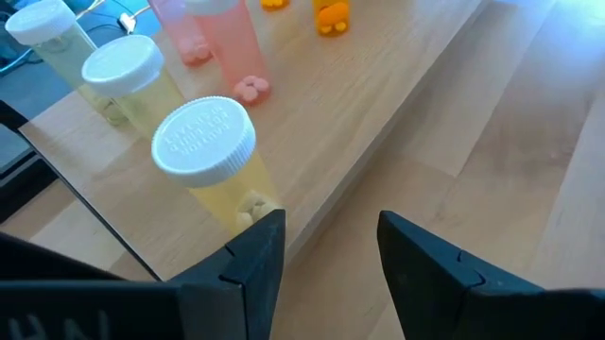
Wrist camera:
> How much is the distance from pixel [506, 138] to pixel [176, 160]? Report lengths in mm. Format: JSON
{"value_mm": 200}
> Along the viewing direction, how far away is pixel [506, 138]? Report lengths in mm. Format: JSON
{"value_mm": 195}
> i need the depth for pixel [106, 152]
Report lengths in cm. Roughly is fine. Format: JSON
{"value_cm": 18}
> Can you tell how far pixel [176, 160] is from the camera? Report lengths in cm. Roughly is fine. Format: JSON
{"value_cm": 8}
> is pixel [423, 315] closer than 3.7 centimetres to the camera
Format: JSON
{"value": false}
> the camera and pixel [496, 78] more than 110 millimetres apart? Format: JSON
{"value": true}
